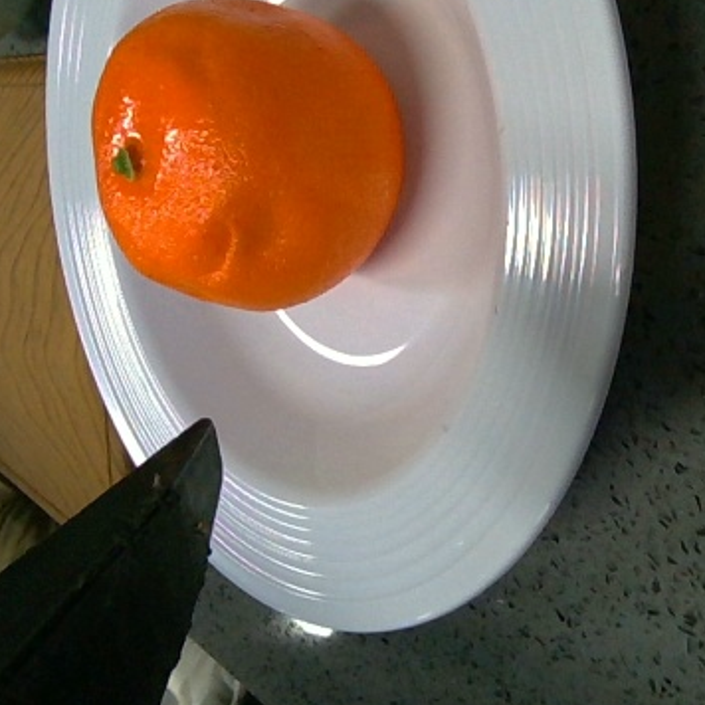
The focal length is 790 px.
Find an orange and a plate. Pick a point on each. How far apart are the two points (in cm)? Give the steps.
Orange: pixel (248, 137), depth: about 15.4 cm
Plate: pixel (406, 418), depth: about 18.7 cm
Offset across the image: about 6.8 cm
Depth offset = 18.7 - 15.4 = 3.3 cm
Distance = sqrt(offset across the image^2 + depth offset^2) = sqrt(6.8^2 + 3.3^2) = 7.6 cm
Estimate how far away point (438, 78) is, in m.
0.182
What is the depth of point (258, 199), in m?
0.158
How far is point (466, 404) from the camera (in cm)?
15.5
